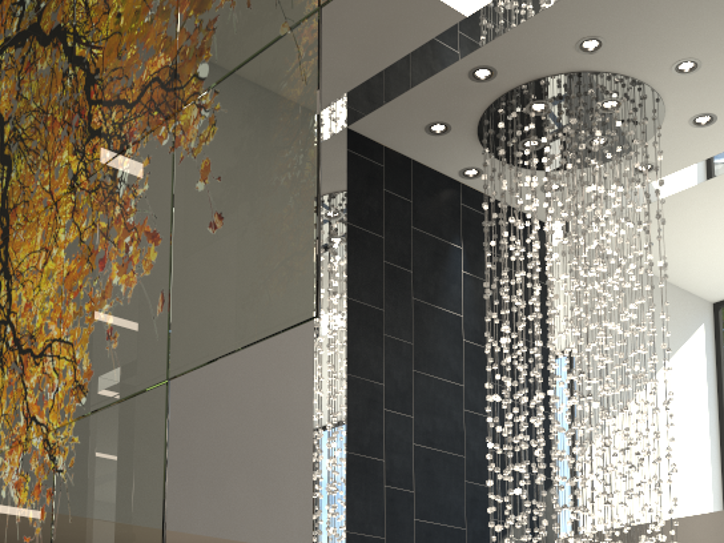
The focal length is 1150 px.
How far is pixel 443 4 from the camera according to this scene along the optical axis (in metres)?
7.55

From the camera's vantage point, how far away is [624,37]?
25.8 ft

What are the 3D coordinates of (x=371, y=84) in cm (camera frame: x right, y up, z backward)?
(6, 121, -831)

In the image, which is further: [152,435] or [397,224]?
[397,224]

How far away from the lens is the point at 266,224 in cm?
214

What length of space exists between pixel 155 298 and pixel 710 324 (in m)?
10.1

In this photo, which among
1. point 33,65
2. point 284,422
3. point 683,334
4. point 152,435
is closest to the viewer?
point 152,435

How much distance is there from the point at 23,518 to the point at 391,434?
5723mm

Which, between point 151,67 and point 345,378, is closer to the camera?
point 151,67

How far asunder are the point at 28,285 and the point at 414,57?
550cm

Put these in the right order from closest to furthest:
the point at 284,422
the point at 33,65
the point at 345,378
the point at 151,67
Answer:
1. the point at 151,67
2. the point at 33,65
3. the point at 284,422
4. the point at 345,378

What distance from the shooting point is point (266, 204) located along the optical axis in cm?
216

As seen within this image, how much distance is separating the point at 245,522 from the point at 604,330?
276 centimetres

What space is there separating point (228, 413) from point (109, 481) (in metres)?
4.92

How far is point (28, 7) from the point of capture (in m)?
3.20

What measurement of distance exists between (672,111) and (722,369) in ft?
12.5

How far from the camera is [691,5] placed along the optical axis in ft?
24.9

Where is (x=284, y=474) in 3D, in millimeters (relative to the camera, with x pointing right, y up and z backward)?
(-504, -1289, -7392)

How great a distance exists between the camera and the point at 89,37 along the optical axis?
288 centimetres

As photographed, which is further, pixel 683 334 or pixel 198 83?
pixel 683 334

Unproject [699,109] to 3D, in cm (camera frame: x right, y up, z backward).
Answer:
(235, 107, -864)

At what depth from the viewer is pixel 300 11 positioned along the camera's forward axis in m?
2.23

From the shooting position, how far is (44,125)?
2.97 meters
